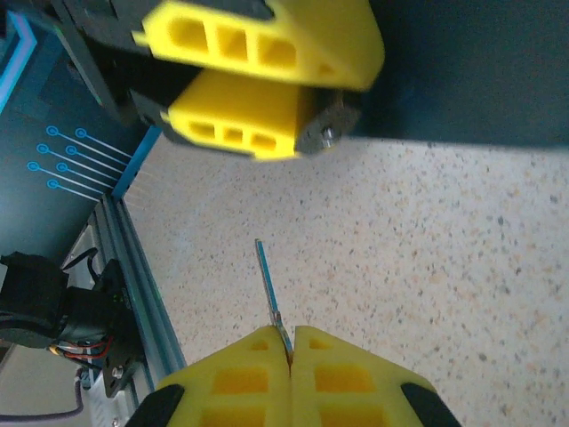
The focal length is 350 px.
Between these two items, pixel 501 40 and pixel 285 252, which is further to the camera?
pixel 285 252

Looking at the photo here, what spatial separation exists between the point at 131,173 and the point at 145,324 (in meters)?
0.36

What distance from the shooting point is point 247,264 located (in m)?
0.33

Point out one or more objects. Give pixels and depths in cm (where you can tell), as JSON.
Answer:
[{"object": "padlock", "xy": [324, 123], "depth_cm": 10.7}, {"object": "key", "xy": [269, 288]}]

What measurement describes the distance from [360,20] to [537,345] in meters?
0.17

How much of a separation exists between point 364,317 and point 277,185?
0.16 meters

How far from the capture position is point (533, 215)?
0.18 m

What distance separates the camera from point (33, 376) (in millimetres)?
608

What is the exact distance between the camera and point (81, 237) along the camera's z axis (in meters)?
0.69

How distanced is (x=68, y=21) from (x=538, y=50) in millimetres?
121

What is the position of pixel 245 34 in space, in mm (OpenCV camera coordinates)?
(-10, -46, 87)

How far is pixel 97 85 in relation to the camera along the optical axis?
0.12 meters

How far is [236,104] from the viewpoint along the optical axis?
0.12m

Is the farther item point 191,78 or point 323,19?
point 191,78

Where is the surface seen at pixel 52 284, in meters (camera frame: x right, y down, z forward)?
(-0.262, 0.075, 0.388)

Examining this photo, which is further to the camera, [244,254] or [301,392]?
[244,254]

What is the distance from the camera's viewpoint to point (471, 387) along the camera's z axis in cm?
17.6

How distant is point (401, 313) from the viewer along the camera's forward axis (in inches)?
8.42
